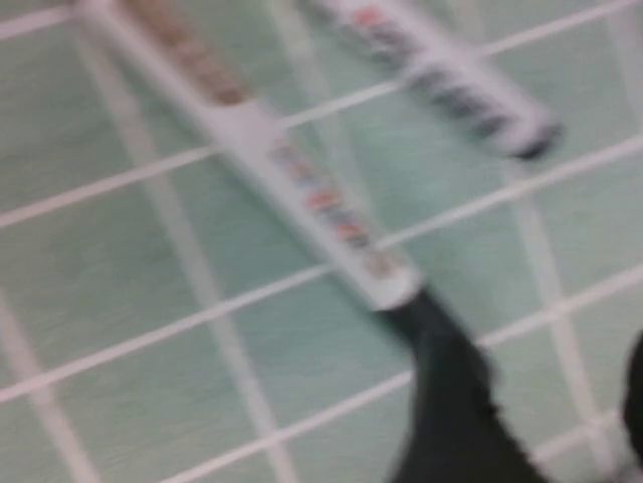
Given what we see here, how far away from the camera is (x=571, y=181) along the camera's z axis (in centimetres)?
17.6

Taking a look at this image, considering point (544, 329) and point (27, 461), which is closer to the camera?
point (27, 461)

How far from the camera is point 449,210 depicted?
0.545 ft

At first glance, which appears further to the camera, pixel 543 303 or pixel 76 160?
pixel 543 303

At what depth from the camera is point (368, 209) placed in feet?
0.531

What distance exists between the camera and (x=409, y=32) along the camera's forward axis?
0.151m

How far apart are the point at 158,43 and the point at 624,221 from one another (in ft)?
0.457

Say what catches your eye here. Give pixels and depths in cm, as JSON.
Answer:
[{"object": "pen", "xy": [300, 191], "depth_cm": 14.3}]

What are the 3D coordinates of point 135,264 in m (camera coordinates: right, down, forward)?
(-0.043, 0.003, 0.146)

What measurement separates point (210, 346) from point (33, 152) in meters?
0.061

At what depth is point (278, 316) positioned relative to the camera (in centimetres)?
15.7

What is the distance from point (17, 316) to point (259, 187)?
0.207 feet

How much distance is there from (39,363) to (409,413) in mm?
96

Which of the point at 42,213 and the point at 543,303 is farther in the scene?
the point at 543,303

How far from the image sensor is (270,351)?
0.158 meters

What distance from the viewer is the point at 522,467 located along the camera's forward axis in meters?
0.067

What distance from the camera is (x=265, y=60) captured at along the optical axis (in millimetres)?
148

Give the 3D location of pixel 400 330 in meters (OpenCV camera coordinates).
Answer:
(0.021, 0.020, 0.152)
